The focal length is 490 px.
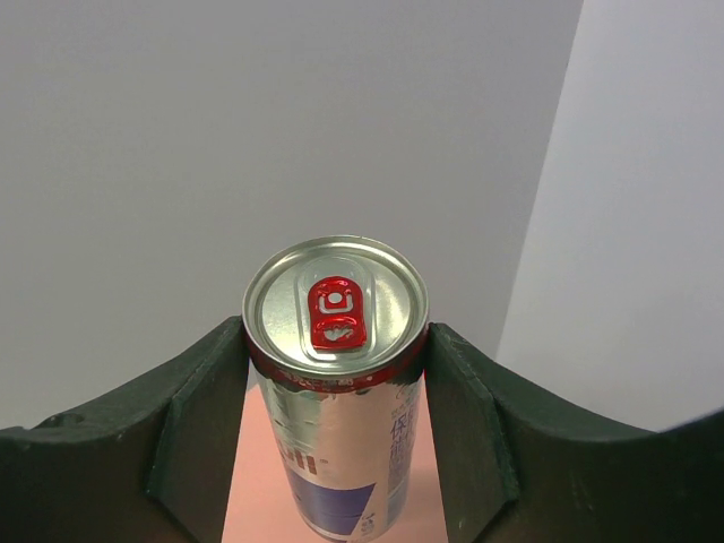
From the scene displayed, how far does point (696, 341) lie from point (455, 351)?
10.35 inches

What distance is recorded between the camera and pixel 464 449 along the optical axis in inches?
3.94

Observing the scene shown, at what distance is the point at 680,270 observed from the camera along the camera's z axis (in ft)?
1.014

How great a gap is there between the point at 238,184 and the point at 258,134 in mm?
47

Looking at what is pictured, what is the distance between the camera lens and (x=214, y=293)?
1.527ft

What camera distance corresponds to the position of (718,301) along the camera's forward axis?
0.932ft

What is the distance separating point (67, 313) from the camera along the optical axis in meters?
0.444

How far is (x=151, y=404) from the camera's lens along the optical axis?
81mm

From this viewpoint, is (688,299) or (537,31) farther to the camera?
(537,31)

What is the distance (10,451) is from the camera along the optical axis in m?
0.042

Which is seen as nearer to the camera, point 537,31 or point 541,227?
point 537,31

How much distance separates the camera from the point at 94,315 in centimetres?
45.2

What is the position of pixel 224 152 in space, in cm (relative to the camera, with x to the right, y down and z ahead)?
(-10.8, -9.3, 37.9)

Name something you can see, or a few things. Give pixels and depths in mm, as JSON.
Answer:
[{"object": "can", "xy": [336, 296], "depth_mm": 132}]

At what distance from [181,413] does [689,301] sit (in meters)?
0.320

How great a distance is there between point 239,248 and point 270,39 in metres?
0.179

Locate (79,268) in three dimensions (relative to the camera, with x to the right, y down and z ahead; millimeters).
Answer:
(-246, -2, 417)

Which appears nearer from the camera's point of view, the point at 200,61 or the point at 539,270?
the point at 200,61
